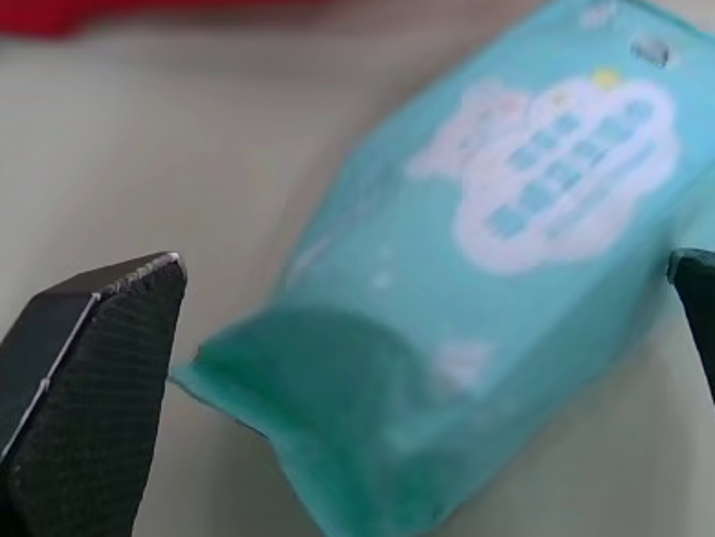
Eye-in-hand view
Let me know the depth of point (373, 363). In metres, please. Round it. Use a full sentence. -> Point (373, 363) sits 0.10 m from the camera.
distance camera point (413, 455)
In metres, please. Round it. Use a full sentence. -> The estimated depth of point (413, 455) from the camera is 0.09 m.
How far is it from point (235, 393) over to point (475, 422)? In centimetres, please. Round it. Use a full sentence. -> The vector from point (235, 393) to point (475, 422) has a length of 3 cm.
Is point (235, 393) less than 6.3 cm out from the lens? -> no
